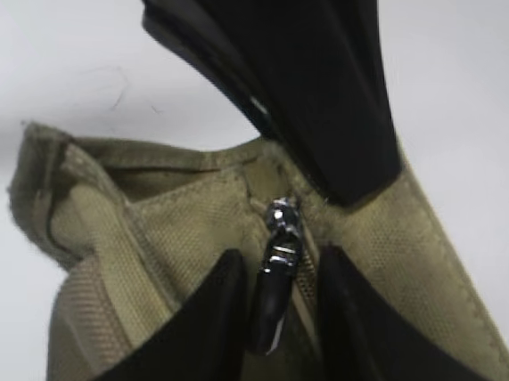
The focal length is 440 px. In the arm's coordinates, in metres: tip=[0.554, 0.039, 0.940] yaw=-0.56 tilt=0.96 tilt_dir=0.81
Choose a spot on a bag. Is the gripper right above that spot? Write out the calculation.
Bag: pixel (179, 231)
Spot straight below the gripper: (280, 292)
Offset right in the picture ≈ -0.030 m
Offset up in the picture ≈ 0.019 m
Picture right, in the arm's axes = (cos(yaw), sin(yaw)) = (cos(-0.56), sin(-0.56)) = (0.847, -0.531)
Picture up, in the arm's axes = (-sin(yaw), cos(yaw)) = (0.531, 0.847)
Move = offset right · picture right + offset up · picture up = -0.030 · (0.847, -0.531) + 0.019 · (0.531, 0.847) = (-0.015, 0.032) m
Goal = tip + move = (0.554, 0.039) + (-0.015, 0.032) = (0.539, 0.071) m
Distance to move = √((-0.015)² + 0.032²) = 0.035 m
Lined up (within 0.02 m)? 0.035 ≥ 0.02, so no
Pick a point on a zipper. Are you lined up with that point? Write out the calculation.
Zipper: pixel (283, 233)
Spot straight below the gripper: (280, 292)
Offset right in the picture ≈ 0.001 m
Offset up in the picture ≈ 0.017 m
Picture right, in the arm's axes = (cos(yaw), sin(yaw)) = (cos(-0.56), sin(-0.56)) = (0.847, -0.531)
Picture up, in the arm's axes = (-sin(yaw), cos(yaw)) = (0.531, 0.847)
Move = offset right · picture right + offset up · picture up = 0.001 · (0.847, -0.531) + 0.017 · (0.531, 0.847) = (0.010, 0.014) m
Goal = tip + move = (0.554, 0.039) + (0.010, 0.014) = (0.564, 0.053) m
Distance to move = √(0.010² + 0.014²) = 0.017 m
Lined up (within 0.02 m)? 0.017 < 0.02, so yes
